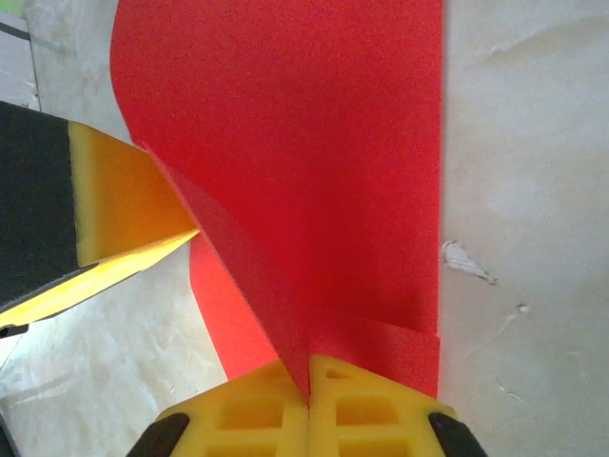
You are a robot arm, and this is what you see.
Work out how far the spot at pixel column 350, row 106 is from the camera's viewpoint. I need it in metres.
Around 0.098 m

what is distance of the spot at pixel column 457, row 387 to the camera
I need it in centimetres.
Around 8.0 cm

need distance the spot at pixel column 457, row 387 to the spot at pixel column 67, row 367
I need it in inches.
Around 9.1 in

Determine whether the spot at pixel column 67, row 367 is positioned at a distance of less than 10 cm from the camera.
No

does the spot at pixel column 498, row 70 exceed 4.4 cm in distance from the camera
Yes

